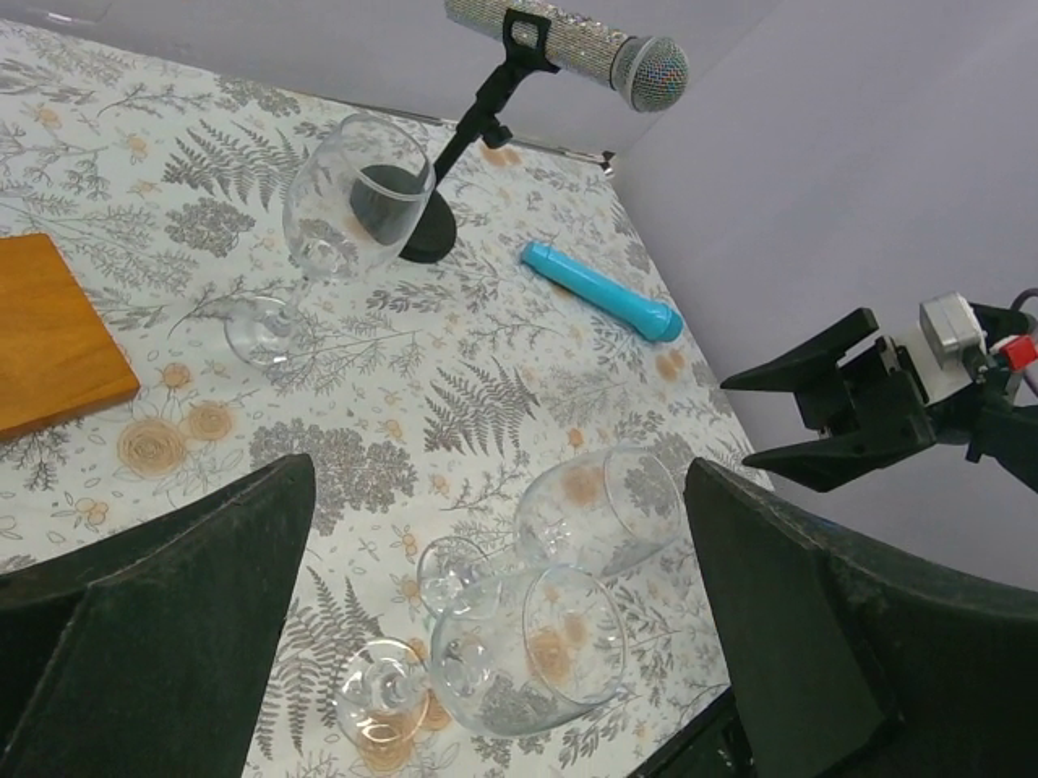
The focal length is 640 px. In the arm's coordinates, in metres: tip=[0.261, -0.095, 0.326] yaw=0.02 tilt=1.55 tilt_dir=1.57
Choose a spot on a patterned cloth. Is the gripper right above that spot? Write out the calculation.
Patterned cloth: pixel (448, 380)
Where the gripper would land: (179, 703)
Offset right in the picture ≈ 0.146 m
Offset up in the picture ≈ 0.292 m
Picture right, in the arm's axes = (cos(yaw), sin(yaw)) = (cos(0.02), sin(0.02)) = (1.000, 0.020)
Picture up, in the arm's axes = (-sin(yaw), cos(yaw)) = (-0.020, 1.000)
Move = offset right · picture right + offset up · picture up = 0.146 · (1.000, 0.020) + 0.292 · (-0.020, 1.000) = (0.140, 0.295) m
Target = tip + move = (0.261, -0.095) + (0.140, 0.295) = (0.401, 0.200) m
Length of the move = √(0.140² + 0.295²) = 0.327 m
Lined up (within 0.02 m)? 0.327 ≥ 0.02, so no
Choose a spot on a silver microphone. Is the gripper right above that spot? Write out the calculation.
Silver microphone: pixel (646, 68)
Where the gripper would land: (179, 703)
Offset right in the picture ≈ 0.124 m
Offset up in the picture ≈ 0.372 m
Picture right, in the arm's axes = (cos(yaw), sin(yaw)) = (cos(0.02), sin(0.02)) = (1.000, 0.020)
Picture up, in the arm's axes = (-sin(yaw), cos(yaw)) = (-0.020, 1.000)
Move = offset right · picture right + offset up · picture up = 0.124 · (1.000, 0.020) + 0.372 · (-0.020, 1.000) = (0.117, 0.374) m
Target = tip + move = (0.261, -0.095) + (0.117, 0.374) = (0.378, 0.279) m
Length of the move = √(0.117² + 0.374²) = 0.392 m
Lined up (within 0.02 m)? 0.392 ≥ 0.02, so no
